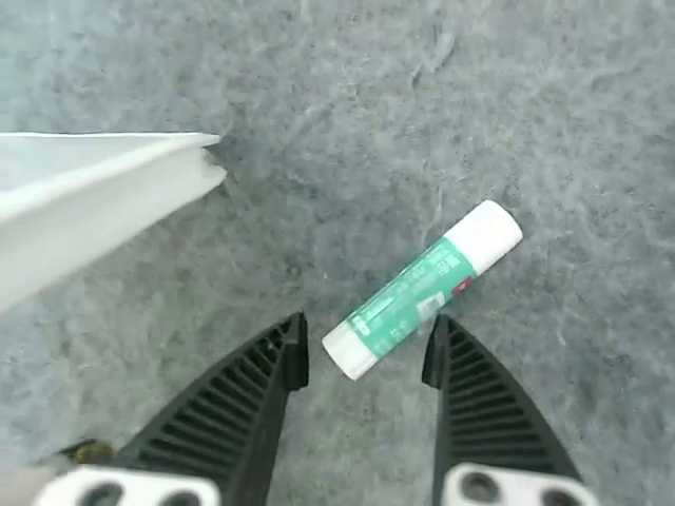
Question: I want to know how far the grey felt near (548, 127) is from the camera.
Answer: 19.4 centimetres

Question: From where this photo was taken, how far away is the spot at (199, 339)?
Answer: 19.8 centimetres

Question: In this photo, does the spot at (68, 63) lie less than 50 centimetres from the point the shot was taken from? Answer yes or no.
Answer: yes

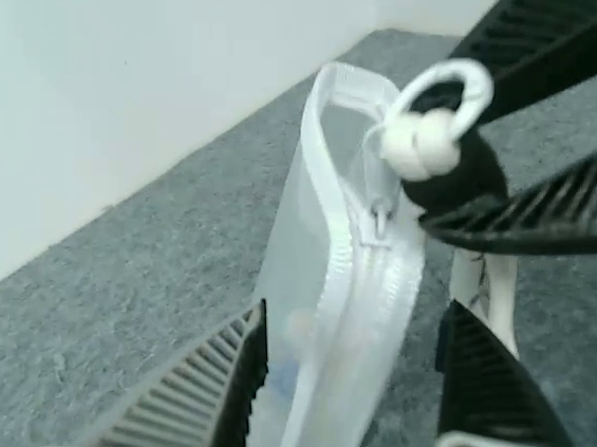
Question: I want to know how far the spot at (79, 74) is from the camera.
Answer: 46.8 centimetres

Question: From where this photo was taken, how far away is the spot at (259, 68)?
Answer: 62.2 centimetres

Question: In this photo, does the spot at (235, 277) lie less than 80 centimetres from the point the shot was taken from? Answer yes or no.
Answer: yes

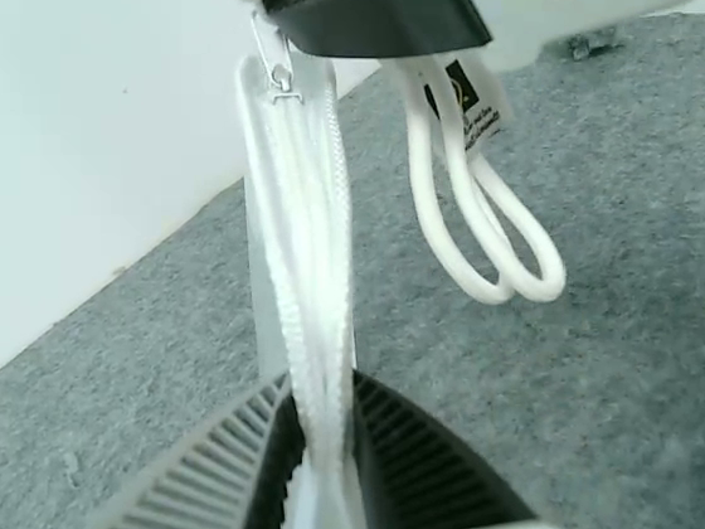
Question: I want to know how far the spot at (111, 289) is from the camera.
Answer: 43.6 centimetres

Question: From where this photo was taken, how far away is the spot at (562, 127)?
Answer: 41.6 centimetres

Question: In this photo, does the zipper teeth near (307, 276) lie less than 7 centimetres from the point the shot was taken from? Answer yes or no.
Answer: no

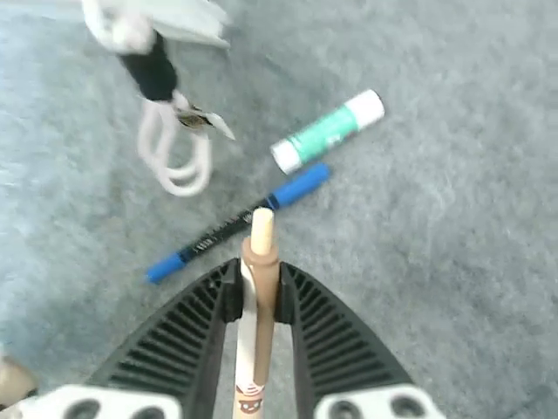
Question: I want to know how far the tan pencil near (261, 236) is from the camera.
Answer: 11.9 centimetres

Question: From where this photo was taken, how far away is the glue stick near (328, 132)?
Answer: 26.5 centimetres

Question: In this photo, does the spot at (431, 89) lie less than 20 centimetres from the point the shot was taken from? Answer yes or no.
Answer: no

